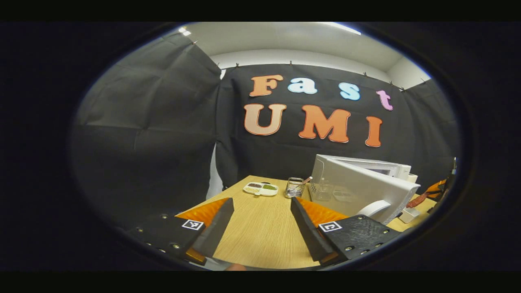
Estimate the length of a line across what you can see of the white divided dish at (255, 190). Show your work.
Real size ~ 17.0 cm
Edges: (243, 187), (278, 190)
Size in pixels = sqrt((278 - 243)**2 + (190 - 187)**2) = 35 px
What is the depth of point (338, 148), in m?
0.814
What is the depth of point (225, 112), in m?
1.086
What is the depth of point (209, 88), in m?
0.996
